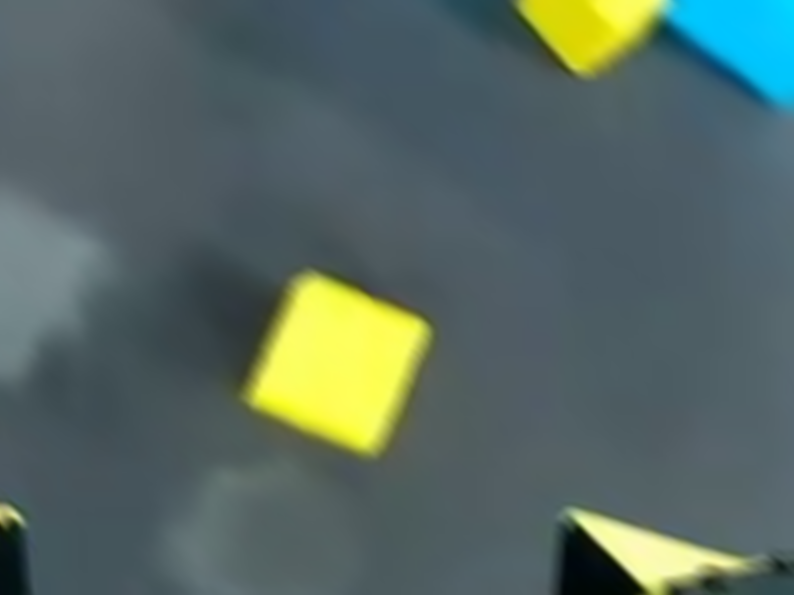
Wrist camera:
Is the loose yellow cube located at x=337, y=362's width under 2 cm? no
